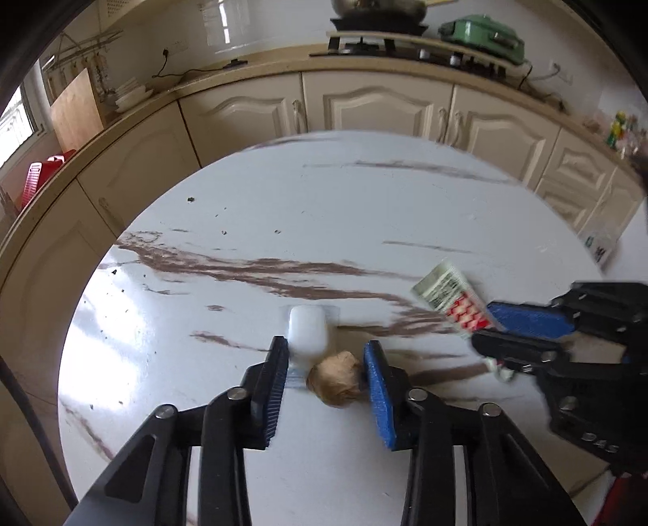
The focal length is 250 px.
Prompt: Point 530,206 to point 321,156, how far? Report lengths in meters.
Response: Looks like 0.242m.

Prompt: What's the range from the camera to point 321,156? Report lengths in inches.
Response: About 10.3in from the camera.

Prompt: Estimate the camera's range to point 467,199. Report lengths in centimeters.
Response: Estimated at 20.7cm.

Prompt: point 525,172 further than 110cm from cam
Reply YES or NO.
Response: NO

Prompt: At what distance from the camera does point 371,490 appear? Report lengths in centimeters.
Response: 9.2cm or so.

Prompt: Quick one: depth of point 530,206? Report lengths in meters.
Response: 0.204m from the camera.

